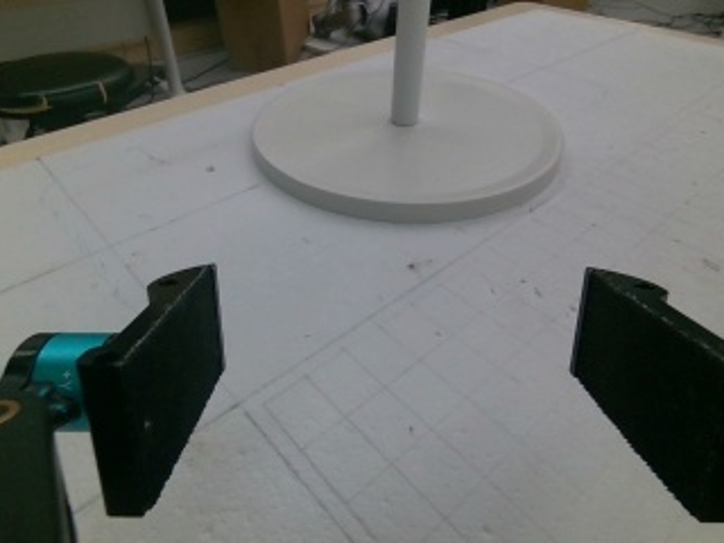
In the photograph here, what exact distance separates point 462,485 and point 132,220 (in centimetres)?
22.0

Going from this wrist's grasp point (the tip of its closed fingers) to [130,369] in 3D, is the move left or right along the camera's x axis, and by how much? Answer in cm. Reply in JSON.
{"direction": "left", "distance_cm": 3.9}

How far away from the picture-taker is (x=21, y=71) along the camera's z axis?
1.015 metres

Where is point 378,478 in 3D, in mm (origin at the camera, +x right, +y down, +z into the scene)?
(5, 68, 160)

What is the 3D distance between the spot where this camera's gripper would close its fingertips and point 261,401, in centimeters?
9.2

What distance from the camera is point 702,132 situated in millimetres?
367

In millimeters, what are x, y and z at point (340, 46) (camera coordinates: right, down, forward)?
(-109, -1127, 2450)

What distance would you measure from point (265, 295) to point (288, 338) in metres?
0.030

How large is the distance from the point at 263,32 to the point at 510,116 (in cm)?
227.5

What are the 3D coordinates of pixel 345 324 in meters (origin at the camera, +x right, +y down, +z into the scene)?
(-0.008, 0.023, 0.213)

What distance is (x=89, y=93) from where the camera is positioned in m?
0.962

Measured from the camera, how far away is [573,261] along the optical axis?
0.818ft

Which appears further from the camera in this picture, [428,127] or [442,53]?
[442,53]

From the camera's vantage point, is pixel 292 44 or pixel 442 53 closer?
pixel 442 53

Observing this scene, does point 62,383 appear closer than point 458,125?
Yes

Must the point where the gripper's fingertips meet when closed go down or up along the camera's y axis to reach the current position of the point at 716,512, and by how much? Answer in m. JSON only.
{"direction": "down", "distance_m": 0.026}

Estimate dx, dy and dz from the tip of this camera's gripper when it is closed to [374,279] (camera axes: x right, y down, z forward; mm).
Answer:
(-1, -4, 123)

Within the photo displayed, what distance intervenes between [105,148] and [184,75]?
2231mm

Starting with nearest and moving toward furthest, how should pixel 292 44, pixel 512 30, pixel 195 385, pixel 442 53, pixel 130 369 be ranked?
pixel 130 369
pixel 195 385
pixel 442 53
pixel 512 30
pixel 292 44

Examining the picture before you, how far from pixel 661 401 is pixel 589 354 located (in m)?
0.025

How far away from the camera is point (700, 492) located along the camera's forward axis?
0.071 m

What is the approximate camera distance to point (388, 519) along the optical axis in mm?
150

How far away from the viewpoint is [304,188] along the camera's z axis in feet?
0.928

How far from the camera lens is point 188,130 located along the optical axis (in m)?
0.362

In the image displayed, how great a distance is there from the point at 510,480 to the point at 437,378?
4.5cm

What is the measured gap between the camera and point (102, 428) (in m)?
0.066

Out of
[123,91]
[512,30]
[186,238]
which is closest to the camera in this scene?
[186,238]
